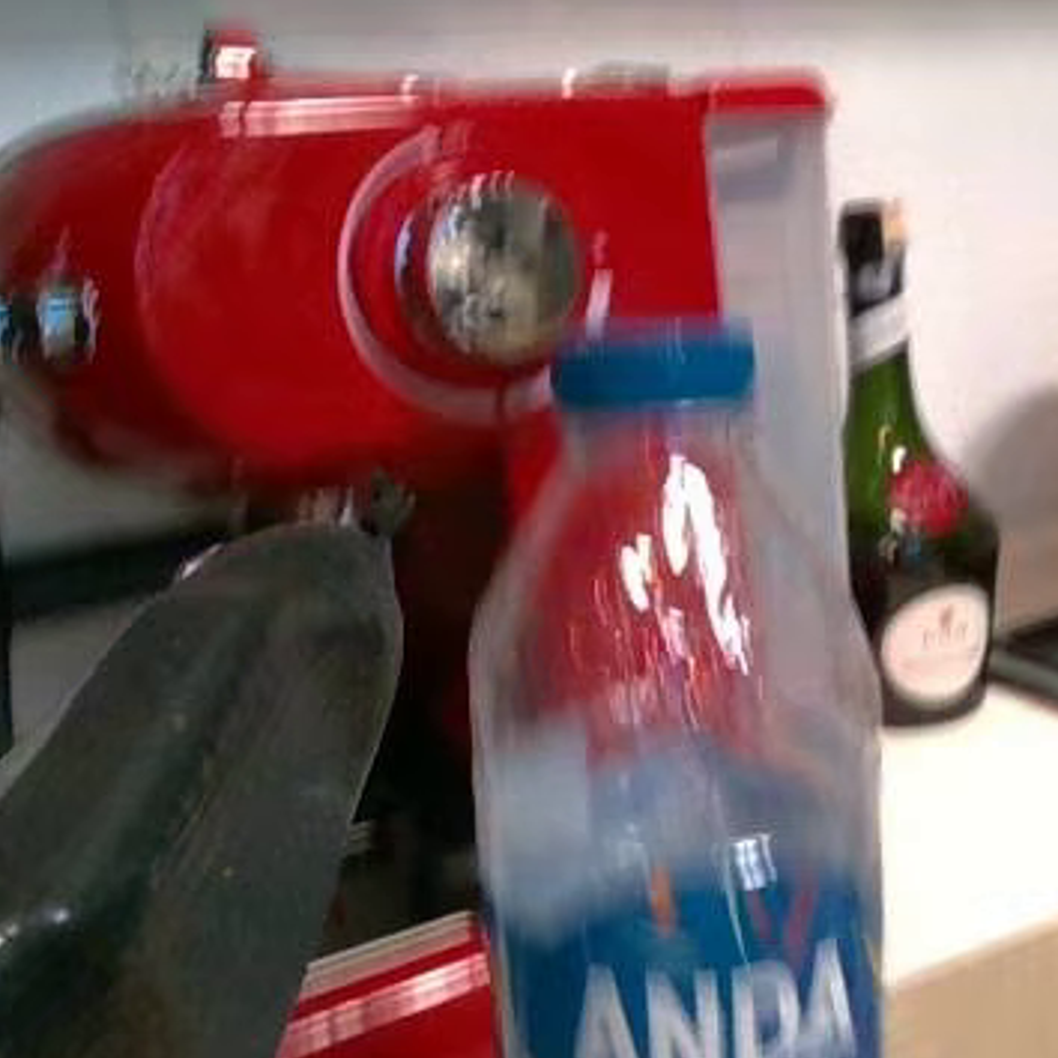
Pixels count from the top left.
Next: the dark green bottle at pixel (925, 542) or the blue cap at pixel (644, 363), which is closer to the camera? Tell me briefly. the blue cap
what length is the blue cap at pixel (644, 363)
A rough figure will do. Tell me briefly. Estimated 1 inch.
distance from camera to the red coffee machine at pixel (267, 282)? A rough figure will do. Tell me briefly. 12 inches or so.
What is the distance between the dark green bottle at pixel (925, 542) and the blue cap at pixel (644, 363), measured point to point? A rough figure will do. Tell me briefly. 16 inches or so.
